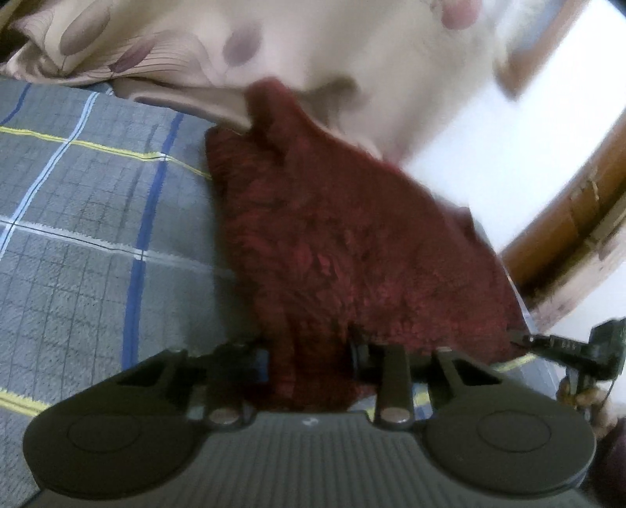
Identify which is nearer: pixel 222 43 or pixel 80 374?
pixel 80 374

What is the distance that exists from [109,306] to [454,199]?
2.503 feet

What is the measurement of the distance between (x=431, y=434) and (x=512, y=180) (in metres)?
0.852

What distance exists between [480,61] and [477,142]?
0.216 meters

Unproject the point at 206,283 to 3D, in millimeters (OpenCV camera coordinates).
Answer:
(-66, 17, 185)

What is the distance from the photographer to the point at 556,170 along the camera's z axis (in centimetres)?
64.0

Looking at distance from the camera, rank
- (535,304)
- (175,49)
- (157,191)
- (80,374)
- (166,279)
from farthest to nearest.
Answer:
1. (535,304)
2. (175,49)
3. (157,191)
4. (166,279)
5. (80,374)

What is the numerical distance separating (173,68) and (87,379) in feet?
1.186

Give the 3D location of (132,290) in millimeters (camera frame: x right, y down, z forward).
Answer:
(-103, 19, 150)

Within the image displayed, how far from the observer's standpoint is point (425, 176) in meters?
0.628

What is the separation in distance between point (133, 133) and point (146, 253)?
132mm

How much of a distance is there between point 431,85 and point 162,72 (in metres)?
0.442

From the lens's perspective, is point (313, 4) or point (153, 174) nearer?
point (153, 174)

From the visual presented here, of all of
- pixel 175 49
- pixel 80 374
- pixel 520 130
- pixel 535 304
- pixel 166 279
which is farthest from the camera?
pixel 535 304

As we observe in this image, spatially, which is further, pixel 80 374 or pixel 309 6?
pixel 309 6

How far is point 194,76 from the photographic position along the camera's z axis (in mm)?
319

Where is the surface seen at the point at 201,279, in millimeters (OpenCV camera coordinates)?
(-70, 14, 184)

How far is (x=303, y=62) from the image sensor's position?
36.2 centimetres

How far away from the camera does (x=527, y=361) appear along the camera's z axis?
1.207 ft

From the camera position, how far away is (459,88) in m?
0.433

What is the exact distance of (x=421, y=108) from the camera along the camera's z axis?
471mm

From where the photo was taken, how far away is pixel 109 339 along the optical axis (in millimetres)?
124

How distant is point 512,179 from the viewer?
2.166 ft
